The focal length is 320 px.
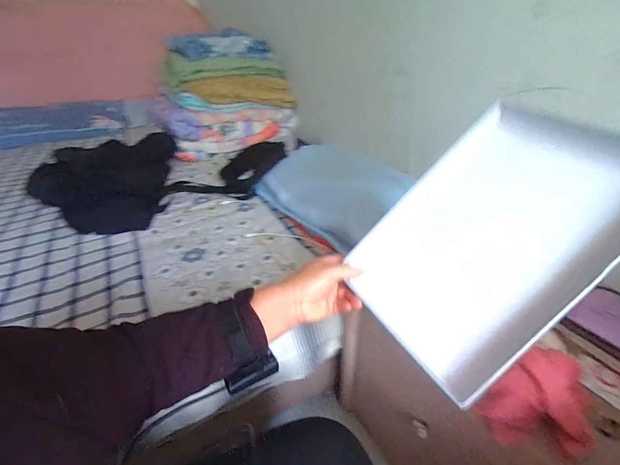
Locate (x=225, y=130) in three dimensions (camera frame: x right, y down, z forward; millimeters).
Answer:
(-335, -404, 1253)

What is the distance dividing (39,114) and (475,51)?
185.5cm

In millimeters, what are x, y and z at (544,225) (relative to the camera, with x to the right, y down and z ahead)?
(287, -9, 386)

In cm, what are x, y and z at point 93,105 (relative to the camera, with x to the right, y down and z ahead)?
(-104.7, -61.3, 152.3)

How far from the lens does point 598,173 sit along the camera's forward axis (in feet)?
1.20

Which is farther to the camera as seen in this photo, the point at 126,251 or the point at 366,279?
the point at 126,251

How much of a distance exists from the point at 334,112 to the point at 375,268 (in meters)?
1.06

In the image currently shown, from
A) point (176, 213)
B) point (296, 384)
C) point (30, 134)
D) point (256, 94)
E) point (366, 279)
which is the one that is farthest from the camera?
point (30, 134)

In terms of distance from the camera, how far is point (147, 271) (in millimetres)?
722

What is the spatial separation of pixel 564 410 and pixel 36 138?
2.16 meters

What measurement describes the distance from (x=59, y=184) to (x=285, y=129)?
2.783ft

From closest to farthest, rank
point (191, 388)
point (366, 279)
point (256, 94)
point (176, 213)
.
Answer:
point (191, 388) < point (366, 279) < point (176, 213) < point (256, 94)

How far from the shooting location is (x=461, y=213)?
0.41 m

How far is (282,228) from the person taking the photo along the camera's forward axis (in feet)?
2.79

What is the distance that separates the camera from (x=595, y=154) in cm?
36.9

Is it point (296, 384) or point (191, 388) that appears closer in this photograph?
point (191, 388)

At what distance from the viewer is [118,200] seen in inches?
41.11

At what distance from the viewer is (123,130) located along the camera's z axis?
1560mm

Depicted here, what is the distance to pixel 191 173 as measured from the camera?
1128mm

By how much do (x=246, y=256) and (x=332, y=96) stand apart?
2.874 ft

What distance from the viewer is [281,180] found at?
0.94m

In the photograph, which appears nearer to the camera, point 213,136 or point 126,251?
point 126,251

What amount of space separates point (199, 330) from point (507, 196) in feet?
1.35
